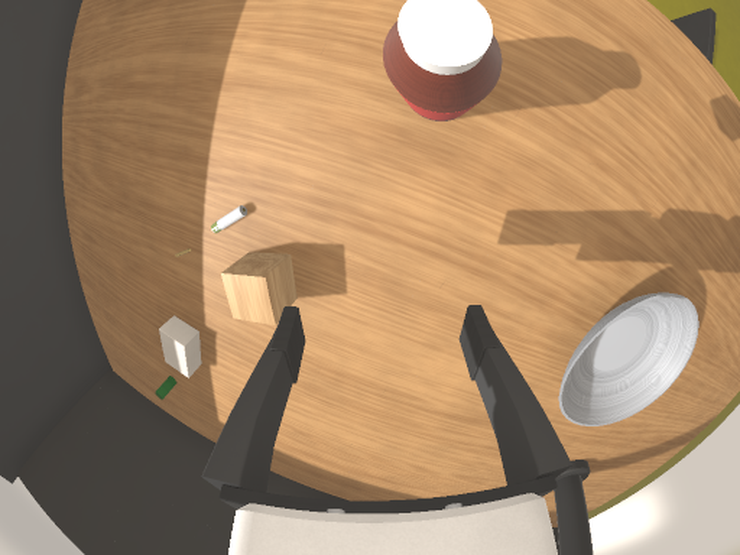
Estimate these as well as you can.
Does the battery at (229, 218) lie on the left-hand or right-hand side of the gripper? left
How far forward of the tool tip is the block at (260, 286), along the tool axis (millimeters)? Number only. 70
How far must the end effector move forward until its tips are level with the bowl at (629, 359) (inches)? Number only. 1.0
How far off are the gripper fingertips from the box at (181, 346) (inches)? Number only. 12.2
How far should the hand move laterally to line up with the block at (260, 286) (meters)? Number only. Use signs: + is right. -0.096
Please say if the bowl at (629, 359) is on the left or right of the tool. right
